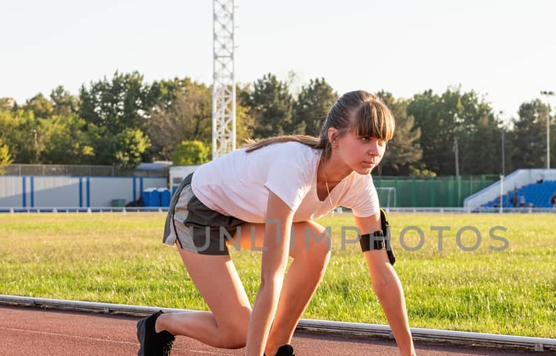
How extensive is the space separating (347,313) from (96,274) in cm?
593

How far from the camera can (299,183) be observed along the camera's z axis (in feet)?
16.4

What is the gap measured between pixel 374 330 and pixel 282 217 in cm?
360

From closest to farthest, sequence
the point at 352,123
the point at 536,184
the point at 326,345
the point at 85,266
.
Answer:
the point at 352,123, the point at 326,345, the point at 85,266, the point at 536,184

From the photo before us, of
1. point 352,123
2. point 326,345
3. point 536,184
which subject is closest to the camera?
point 352,123

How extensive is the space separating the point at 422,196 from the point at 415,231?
42574mm

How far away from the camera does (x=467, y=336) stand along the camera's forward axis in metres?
7.94

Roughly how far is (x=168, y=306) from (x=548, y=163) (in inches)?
2555

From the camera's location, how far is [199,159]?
74.5 metres

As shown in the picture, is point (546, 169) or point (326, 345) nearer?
point (326, 345)

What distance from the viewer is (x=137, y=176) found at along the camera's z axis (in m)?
75.3

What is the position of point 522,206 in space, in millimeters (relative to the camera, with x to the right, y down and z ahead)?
(16263, 1846, 64596)

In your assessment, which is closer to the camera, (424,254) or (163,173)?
(424,254)

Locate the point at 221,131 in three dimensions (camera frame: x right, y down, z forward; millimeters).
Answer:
(-3180, -2597, 56444)

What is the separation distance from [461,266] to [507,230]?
1605 cm

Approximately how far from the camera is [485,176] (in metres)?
74.7

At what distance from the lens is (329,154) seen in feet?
16.7

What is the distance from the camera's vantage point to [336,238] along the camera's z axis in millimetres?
27137

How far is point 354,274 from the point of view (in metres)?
13.9

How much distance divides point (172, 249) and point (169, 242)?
1469cm

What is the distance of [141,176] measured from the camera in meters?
74.9

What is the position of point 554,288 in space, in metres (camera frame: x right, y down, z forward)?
(3.40, 1.36, 11.88)

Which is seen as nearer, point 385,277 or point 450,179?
point 385,277
